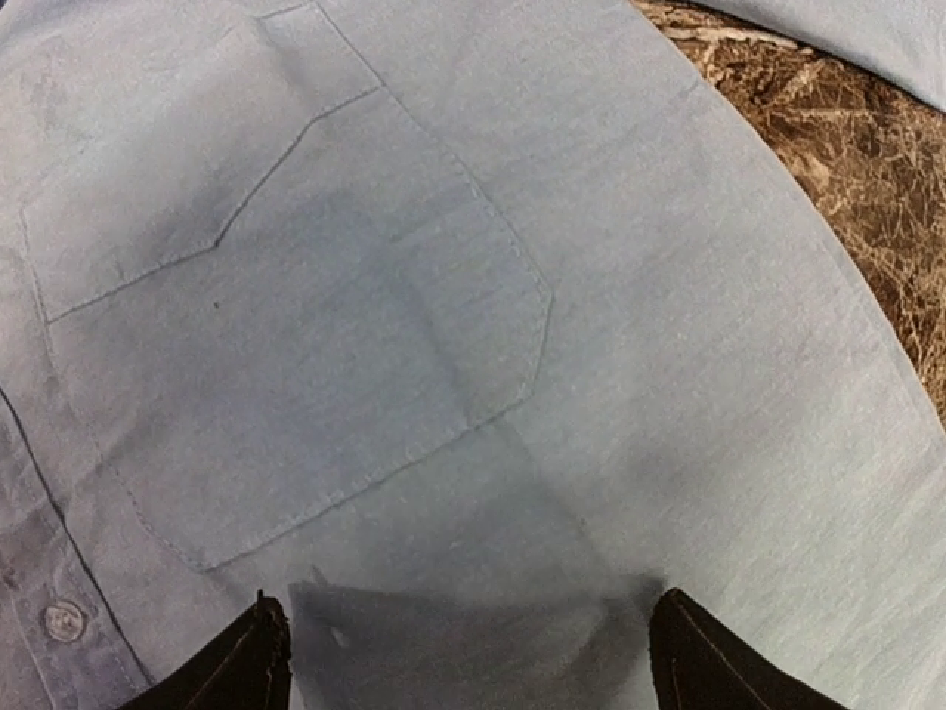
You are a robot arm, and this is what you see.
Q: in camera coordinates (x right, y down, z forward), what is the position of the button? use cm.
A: (-10.5, 7.0, 9.3)
